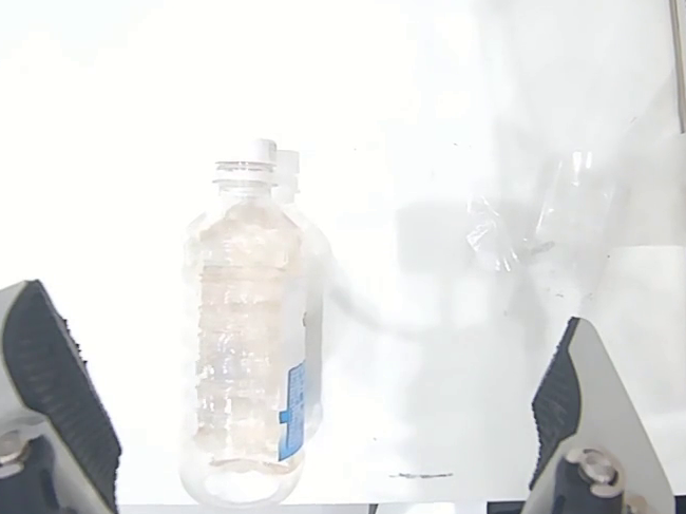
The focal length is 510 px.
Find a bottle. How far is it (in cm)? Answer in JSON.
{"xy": [245, 252], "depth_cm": 24.0}
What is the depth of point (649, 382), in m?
0.276
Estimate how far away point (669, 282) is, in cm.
26.5
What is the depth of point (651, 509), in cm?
8.2
